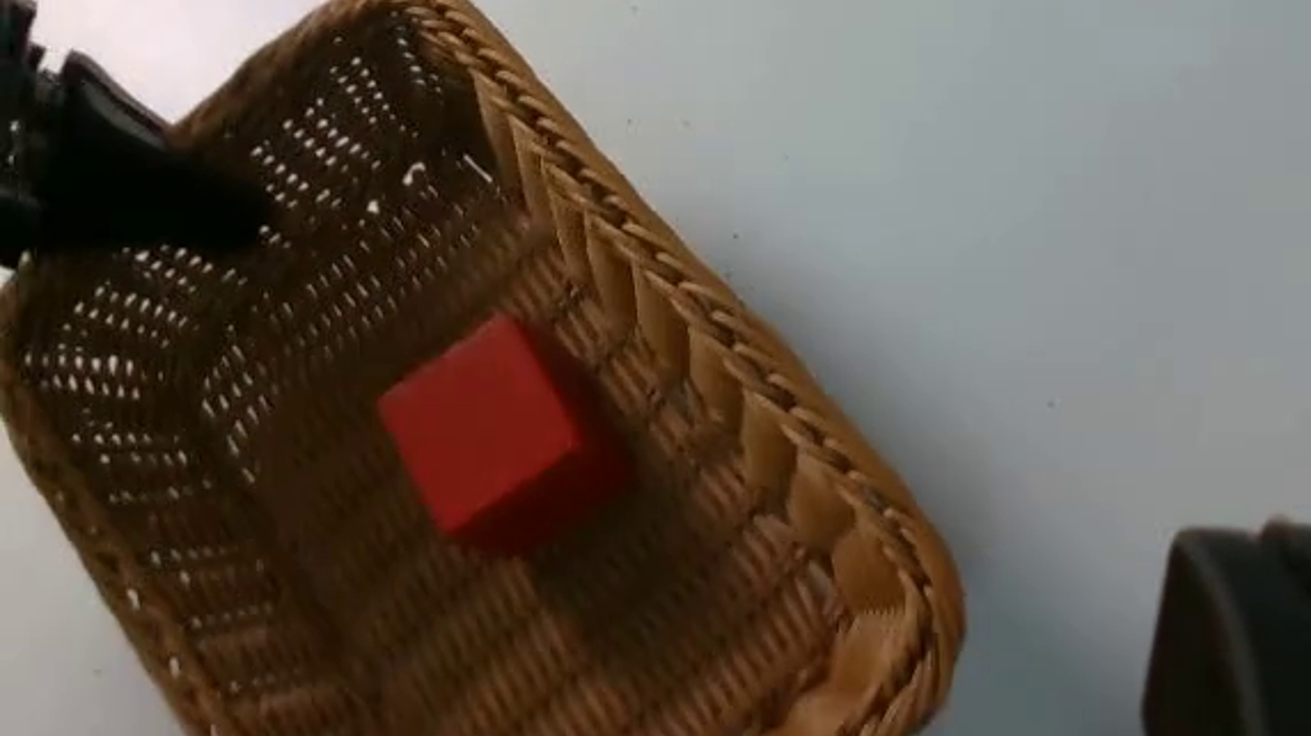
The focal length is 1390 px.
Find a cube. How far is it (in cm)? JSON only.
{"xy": [493, 429], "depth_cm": 42.4}
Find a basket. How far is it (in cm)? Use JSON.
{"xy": [691, 326], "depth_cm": 40.3}
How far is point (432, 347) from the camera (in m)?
0.507
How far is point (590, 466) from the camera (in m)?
0.432
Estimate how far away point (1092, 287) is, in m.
0.484
